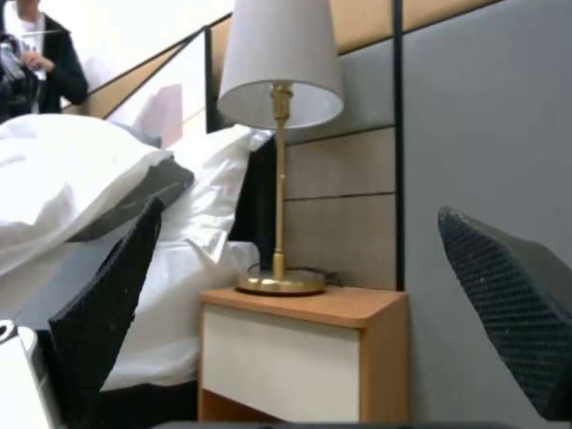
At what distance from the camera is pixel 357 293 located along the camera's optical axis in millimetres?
773

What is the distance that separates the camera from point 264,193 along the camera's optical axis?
98.6cm

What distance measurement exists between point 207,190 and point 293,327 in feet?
1.36

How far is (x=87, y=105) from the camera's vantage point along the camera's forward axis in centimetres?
182.3

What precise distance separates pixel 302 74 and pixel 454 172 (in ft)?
1.29

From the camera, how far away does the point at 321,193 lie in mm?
915

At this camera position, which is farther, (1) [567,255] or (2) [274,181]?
(2) [274,181]

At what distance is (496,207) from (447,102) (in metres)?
0.21

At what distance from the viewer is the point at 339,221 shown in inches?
34.81

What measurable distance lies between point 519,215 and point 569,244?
0.293ft

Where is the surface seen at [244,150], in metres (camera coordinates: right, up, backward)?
(-0.123, 0.142, -0.946)

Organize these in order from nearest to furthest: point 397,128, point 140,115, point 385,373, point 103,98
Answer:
point 385,373 < point 397,128 < point 140,115 < point 103,98

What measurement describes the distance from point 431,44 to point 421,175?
23.2 centimetres

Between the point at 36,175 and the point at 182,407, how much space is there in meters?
0.48

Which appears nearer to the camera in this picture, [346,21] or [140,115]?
[346,21]

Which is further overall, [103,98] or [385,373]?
[103,98]

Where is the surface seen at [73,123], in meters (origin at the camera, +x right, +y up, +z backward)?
(-0.448, 0.144, -0.655)

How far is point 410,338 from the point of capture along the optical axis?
30.72 inches

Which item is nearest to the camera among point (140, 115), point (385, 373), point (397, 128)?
point (385, 373)

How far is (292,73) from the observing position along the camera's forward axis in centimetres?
63.8

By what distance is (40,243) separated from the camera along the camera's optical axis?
0.48m

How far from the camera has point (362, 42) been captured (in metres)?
0.85

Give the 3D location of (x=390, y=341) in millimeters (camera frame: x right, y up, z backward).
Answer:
(206, -189, -631)
